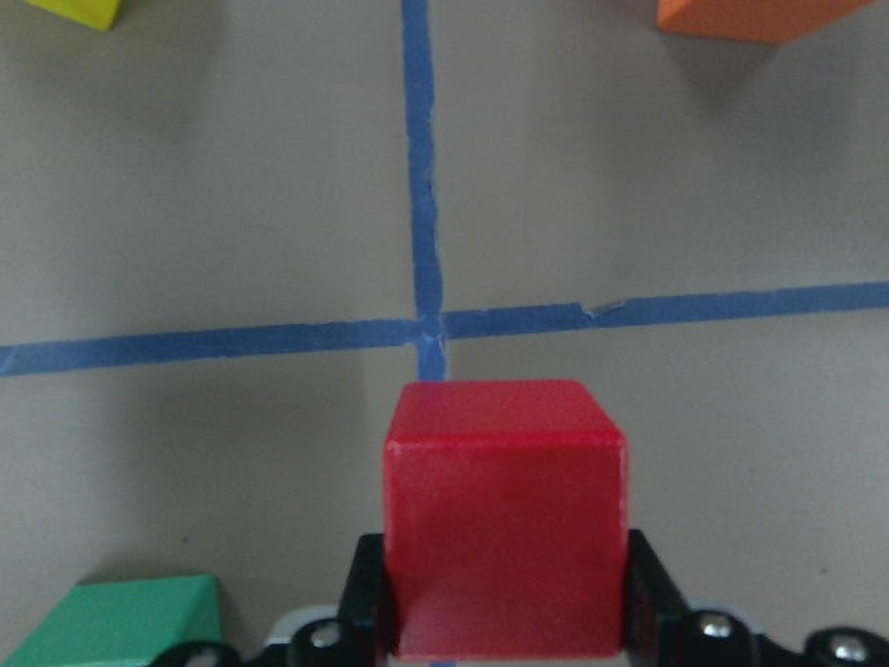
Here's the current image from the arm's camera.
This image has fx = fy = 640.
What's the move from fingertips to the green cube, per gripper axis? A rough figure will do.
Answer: 114 mm left / 31 mm down / 27 mm forward.
